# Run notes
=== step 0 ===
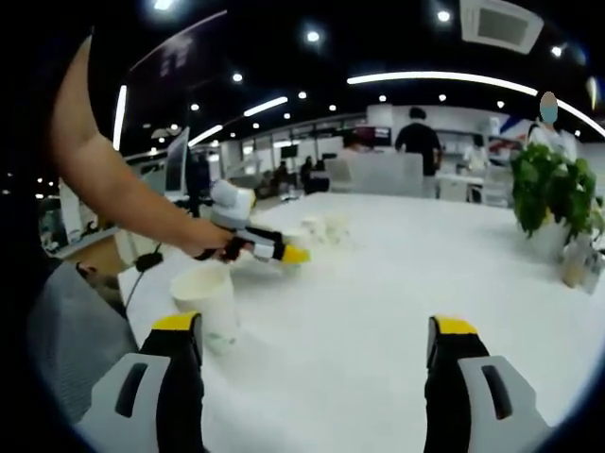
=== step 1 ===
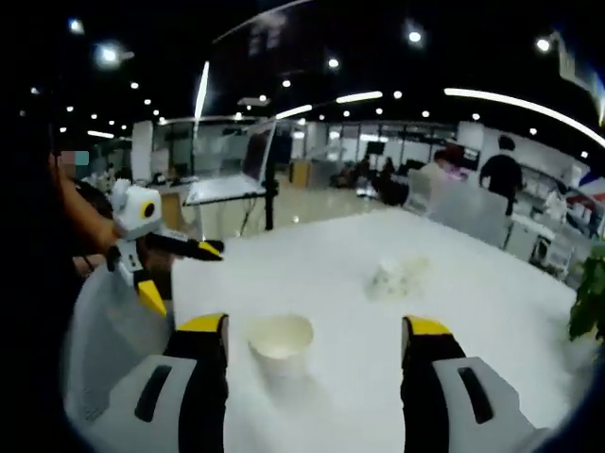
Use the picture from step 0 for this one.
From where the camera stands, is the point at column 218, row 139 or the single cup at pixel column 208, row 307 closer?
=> the single cup at pixel column 208, row 307
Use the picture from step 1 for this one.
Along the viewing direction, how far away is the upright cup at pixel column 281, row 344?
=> ~0.18 meters
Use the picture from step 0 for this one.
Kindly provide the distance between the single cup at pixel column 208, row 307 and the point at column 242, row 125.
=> ~5.87 meters
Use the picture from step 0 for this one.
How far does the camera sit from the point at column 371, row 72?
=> ~2.81 meters
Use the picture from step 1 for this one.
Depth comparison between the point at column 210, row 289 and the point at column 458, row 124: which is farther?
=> the point at column 458, row 124
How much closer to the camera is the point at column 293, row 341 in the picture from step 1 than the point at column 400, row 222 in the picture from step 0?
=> 0.44 meters
